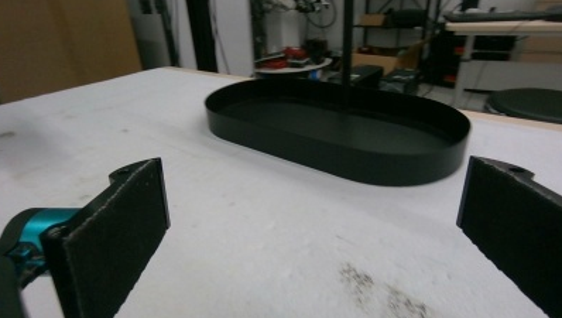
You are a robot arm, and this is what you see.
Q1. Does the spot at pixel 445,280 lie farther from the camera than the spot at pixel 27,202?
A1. no

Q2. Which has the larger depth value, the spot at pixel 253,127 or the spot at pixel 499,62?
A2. the spot at pixel 499,62

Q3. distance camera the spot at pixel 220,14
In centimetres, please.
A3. 232.5 centimetres

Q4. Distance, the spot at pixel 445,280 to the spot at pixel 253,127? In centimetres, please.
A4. 20.2 centimetres

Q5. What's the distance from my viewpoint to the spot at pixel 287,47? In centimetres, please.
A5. 310.0 centimetres

